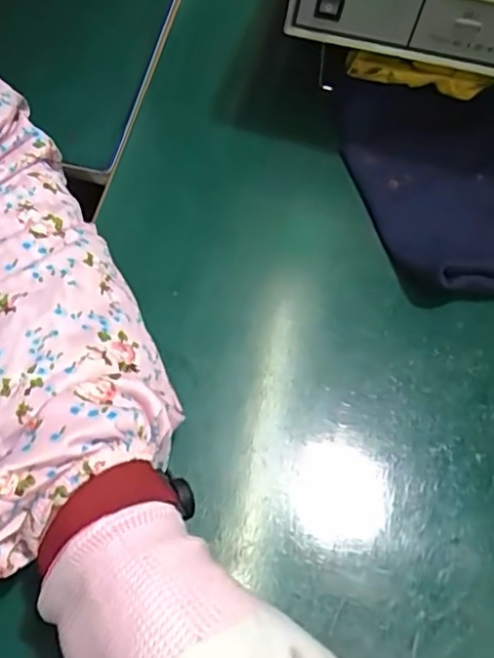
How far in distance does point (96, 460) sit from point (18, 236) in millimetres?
109

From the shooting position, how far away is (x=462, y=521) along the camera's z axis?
0.312 meters

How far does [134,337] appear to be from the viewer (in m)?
0.279

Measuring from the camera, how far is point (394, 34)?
336mm

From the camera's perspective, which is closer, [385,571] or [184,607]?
[184,607]

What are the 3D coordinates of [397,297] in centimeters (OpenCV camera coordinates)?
(8.5, -2.0, 35.9)

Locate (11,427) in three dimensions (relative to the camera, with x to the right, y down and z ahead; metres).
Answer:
(-0.095, 0.039, 0.247)

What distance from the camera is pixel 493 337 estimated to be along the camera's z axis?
1.166ft

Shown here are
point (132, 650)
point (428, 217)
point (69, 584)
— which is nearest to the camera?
point (132, 650)

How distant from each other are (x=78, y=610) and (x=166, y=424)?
78mm

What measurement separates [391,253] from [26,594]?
25.5 cm

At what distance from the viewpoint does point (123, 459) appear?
0.789 feet

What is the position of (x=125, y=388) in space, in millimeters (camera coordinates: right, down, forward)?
(-50, 24, 253)

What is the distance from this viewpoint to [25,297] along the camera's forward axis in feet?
0.848

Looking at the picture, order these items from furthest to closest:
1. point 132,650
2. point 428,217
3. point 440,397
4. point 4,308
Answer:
1. point 428,217
2. point 440,397
3. point 4,308
4. point 132,650

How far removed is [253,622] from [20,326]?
0.140 meters

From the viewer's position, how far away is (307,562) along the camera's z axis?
294 mm

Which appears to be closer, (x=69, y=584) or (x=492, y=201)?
(x=69, y=584)

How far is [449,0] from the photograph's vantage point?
12.62 inches

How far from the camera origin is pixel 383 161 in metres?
0.401

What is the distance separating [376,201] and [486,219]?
0.064 meters

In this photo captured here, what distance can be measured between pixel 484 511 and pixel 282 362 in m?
0.114

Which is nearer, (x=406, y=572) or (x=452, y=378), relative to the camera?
(x=406, y=572)
